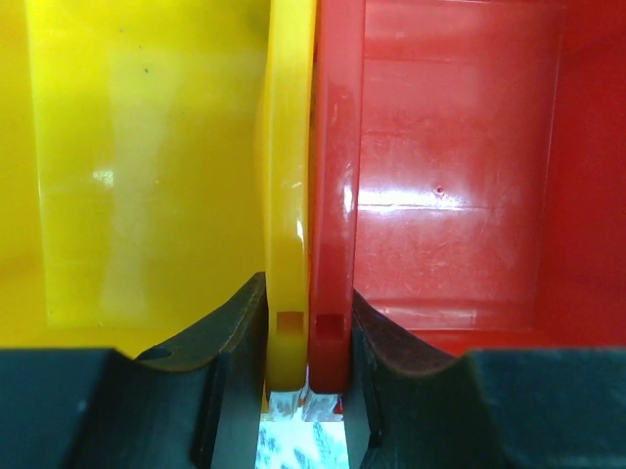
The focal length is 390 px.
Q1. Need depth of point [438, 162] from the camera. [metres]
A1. 0.173 meters.

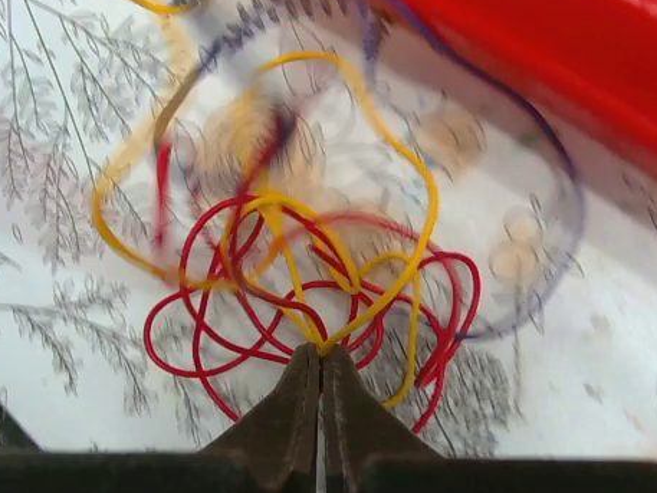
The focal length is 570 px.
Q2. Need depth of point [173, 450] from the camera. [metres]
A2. 0.166 meters.

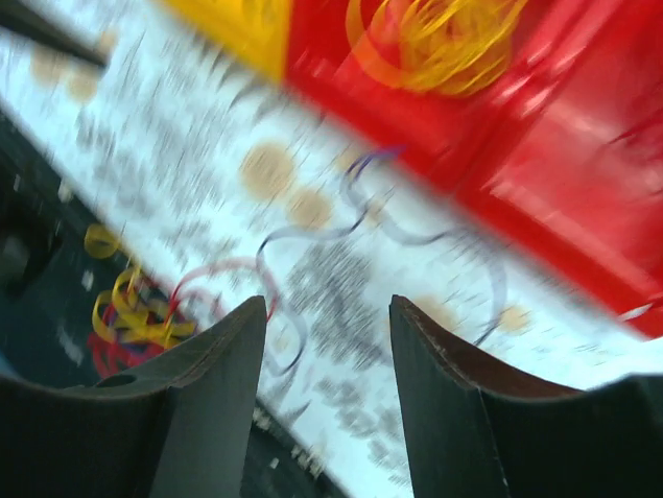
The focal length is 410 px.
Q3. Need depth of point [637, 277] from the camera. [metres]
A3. 0.188 meters.

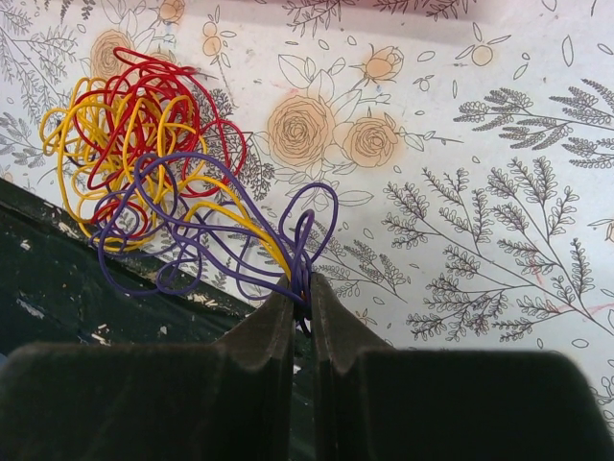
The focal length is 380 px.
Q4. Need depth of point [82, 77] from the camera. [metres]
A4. 0.263 meters.

